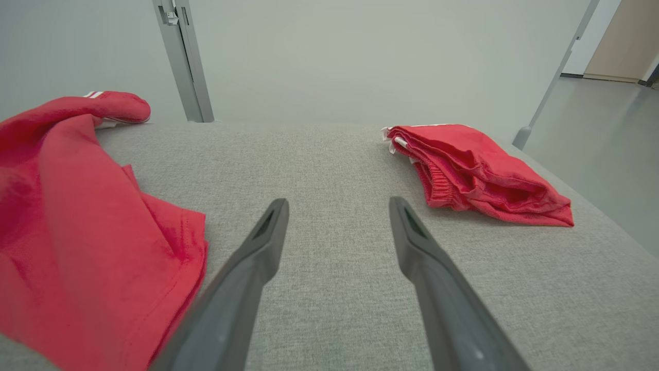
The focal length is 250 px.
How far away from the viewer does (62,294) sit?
14.4 centimetres

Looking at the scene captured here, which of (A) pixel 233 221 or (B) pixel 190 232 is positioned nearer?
(B) pixel 190 232

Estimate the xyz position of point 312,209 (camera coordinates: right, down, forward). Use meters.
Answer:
(-0.014, 0.023, 0.234)

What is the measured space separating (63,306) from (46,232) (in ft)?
0.228

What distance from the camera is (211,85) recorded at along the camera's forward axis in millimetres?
642

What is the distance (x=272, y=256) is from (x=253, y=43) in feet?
2.113

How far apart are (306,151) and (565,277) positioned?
0.279 metres

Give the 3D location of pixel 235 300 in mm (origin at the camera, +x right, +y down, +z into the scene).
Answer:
(-24, 30, 64)

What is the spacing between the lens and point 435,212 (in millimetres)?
244

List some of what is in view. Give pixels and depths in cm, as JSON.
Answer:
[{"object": "jersey", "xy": [77, 231], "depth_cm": 15.9}]

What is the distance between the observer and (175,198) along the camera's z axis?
9.19 inches

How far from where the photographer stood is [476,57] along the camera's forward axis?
0.665 meters

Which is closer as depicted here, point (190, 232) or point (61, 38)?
point (190, 232)

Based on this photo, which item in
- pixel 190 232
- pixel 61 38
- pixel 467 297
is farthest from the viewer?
pixel 61 38

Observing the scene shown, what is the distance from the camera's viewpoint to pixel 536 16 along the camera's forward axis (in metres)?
0.616

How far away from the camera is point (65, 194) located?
17.7cm

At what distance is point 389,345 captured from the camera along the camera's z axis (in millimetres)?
152

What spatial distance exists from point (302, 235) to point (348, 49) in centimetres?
56.4
